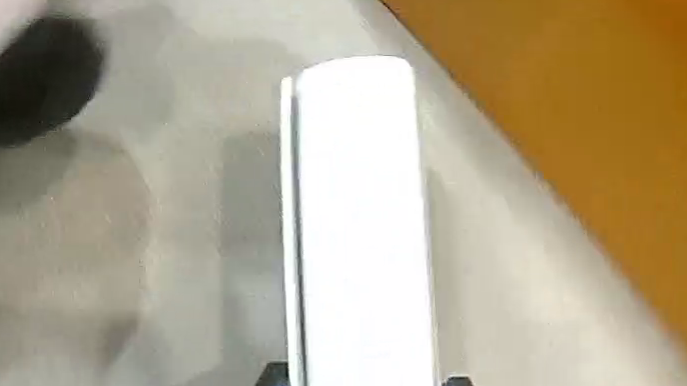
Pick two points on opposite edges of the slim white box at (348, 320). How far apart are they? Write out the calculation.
Actual span ≈ 2.5 cm
Endpoints: (289, 323), (433, 316)
Span in the image = sqrt((433 - 289)^2 + (323 - 316)^2) = 144 px
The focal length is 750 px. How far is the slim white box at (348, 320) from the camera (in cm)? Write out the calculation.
Distance = focal length * actual span / span in the image = 750 * 2.5 / 144 = 13.0 cm
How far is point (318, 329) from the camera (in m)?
0.128
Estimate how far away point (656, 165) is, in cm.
17.5
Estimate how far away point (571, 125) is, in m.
0.193
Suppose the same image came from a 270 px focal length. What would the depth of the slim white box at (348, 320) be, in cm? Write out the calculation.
Distance = focal length * actual span / span in the image = 270 * 2.5 / 144 = 4.7 cm
